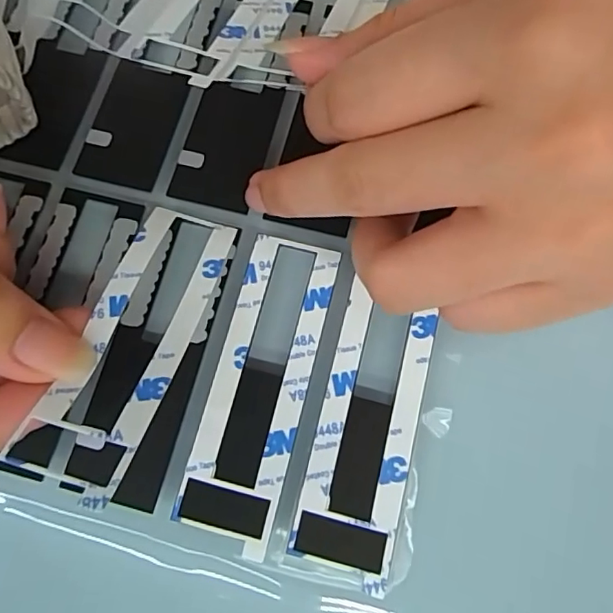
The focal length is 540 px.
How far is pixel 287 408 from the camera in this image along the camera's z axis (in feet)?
0.512

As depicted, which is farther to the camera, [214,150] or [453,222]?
[214,150]

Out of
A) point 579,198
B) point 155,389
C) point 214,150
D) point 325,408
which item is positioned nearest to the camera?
point 579,198

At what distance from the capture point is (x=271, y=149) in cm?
18.0

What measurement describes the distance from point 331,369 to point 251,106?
0.095 meters

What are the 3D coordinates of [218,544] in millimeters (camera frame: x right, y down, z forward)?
(-24, 64, 146)

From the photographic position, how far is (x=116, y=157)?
0.178 m

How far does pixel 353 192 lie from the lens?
0.414ft

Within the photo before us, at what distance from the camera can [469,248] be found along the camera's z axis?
11.5cm

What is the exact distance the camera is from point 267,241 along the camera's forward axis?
169mm

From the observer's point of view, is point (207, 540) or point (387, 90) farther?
point (207, 540)

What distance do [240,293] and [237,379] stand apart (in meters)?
0.026

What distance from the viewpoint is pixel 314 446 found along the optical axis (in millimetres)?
154

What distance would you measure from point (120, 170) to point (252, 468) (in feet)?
0.344

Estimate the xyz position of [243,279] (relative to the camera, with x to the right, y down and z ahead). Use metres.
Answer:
(-0.019, -0.008, 0.166)

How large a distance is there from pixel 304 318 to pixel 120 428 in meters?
0.062

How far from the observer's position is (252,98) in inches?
7.23

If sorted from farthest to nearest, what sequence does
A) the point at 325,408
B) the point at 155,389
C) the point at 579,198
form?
the point at 325,408 > the point at 155,389 > the point at 579,198

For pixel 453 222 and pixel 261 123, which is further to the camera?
pixel 261 123

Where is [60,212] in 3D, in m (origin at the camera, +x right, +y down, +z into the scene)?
(-0.080, -0.030, 0.172)

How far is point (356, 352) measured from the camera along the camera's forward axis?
6.30 inches

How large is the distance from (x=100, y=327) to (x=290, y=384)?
55mm

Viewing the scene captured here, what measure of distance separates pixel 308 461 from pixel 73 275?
0.326 ft
